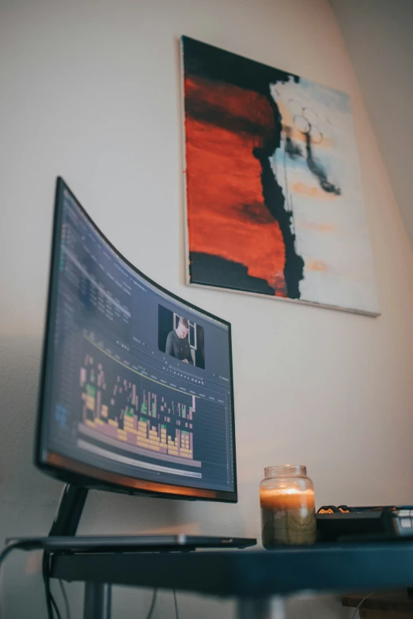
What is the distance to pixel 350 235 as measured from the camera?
1985 millimetres

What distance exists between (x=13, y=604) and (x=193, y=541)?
0.61 m

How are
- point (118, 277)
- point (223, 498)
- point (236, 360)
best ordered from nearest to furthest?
point (118, 277)
point (223, 498)
point (236, 360)

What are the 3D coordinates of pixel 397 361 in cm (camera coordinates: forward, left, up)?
(193, -66, -18)

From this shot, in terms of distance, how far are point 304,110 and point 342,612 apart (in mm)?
1651

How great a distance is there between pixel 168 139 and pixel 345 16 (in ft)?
3.85

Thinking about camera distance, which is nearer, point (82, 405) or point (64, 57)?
point (82, 405)

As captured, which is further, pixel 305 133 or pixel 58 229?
pixel 305 133

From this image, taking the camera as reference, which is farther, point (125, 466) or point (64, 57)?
point (64, 57)

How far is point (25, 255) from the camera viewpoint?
1.32 metres

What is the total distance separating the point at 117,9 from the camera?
5.83 ft

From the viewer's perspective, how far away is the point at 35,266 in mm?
1324

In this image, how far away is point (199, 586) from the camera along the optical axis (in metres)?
0.56

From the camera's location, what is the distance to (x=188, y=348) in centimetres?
120

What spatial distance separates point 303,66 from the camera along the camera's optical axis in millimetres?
2164

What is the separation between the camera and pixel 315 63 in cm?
221

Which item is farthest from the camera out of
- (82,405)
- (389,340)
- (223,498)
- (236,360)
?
(389,340)

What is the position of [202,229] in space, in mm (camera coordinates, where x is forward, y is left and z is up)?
(1662, 11, 238)

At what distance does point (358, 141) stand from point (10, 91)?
1.36m

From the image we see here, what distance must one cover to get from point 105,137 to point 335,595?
142 centimetres

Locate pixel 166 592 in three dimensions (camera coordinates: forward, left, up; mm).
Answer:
(1262, 90, -640)

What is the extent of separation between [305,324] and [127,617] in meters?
0.97

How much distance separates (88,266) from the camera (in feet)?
2.91
